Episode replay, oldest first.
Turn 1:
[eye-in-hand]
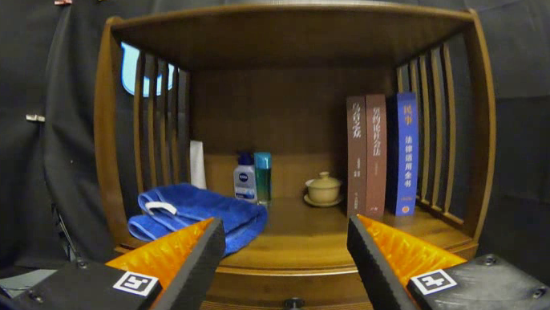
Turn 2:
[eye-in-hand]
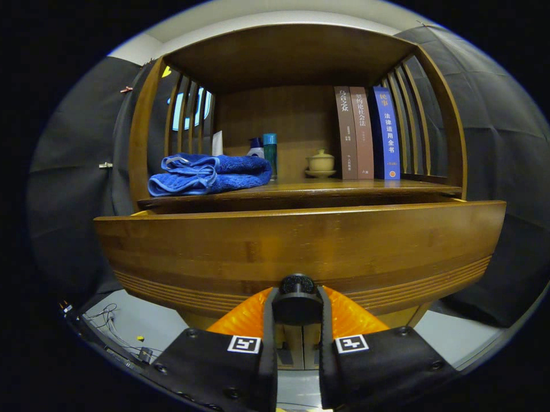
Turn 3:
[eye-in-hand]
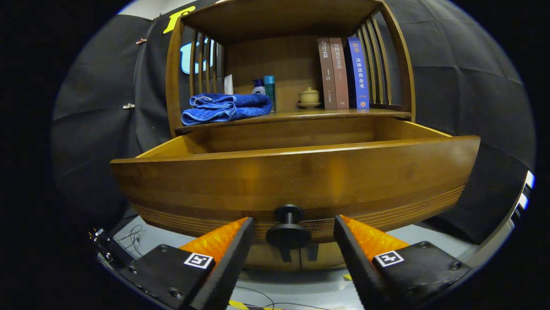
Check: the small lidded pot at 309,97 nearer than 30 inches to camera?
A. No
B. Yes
B.
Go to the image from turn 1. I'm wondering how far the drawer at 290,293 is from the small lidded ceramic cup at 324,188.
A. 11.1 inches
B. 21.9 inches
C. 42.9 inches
A.
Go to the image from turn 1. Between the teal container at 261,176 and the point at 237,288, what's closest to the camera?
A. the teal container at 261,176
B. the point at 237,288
B.
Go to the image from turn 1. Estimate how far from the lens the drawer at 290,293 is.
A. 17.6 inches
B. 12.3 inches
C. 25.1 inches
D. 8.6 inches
B.
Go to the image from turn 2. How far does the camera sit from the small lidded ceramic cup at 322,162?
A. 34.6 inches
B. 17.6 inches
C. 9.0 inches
B.
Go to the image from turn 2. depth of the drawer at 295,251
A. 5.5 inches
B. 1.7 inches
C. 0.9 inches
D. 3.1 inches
A.
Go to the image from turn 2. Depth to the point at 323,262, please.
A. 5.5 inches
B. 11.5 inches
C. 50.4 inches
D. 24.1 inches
A.
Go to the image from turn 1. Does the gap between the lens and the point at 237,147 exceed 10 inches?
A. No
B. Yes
B.
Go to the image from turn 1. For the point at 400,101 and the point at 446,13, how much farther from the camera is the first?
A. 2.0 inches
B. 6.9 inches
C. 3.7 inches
B.
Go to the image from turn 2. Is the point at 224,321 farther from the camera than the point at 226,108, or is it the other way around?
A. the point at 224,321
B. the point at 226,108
B.
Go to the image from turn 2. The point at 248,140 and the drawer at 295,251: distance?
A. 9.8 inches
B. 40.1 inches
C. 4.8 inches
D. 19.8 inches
D.
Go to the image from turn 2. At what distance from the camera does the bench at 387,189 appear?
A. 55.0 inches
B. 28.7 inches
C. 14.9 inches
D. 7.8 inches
D.
